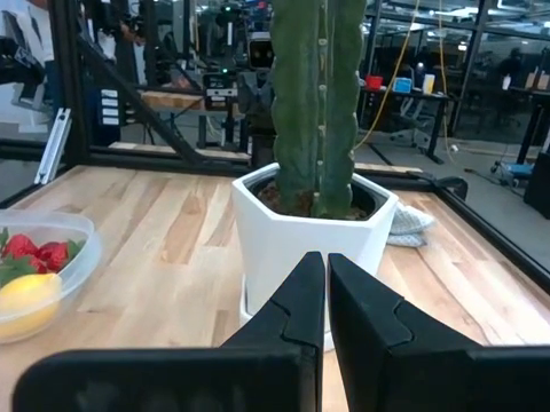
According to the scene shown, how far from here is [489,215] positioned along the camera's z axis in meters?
2.879

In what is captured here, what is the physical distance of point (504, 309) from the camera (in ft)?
1.354

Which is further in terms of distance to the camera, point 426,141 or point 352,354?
point 426,141

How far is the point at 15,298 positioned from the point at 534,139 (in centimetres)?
460.7

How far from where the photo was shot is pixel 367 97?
14.037 feet

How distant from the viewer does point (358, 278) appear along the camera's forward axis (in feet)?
0.287

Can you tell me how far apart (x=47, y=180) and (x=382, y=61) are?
14.536ft

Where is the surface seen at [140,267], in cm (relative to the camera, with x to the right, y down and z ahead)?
(-15.3, 7.0, 43.9)

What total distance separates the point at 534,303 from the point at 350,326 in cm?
45.9

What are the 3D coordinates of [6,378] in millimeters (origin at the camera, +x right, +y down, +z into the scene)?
(-200, 129, 291)

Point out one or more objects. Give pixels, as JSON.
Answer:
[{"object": "tupperware", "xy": [2, 275]}]

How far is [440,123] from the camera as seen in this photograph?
4208mm

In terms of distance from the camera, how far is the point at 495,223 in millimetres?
2742

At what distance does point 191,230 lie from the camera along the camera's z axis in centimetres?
53.4

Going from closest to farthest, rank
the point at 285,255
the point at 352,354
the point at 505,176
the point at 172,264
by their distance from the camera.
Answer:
the point at 352,354 → the point at 285,255 → the point at 172,264 → the point at 505,176

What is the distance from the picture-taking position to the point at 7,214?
1.505 ft

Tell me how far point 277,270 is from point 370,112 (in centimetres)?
439.1

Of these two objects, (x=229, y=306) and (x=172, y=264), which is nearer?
(x=229, y=306)
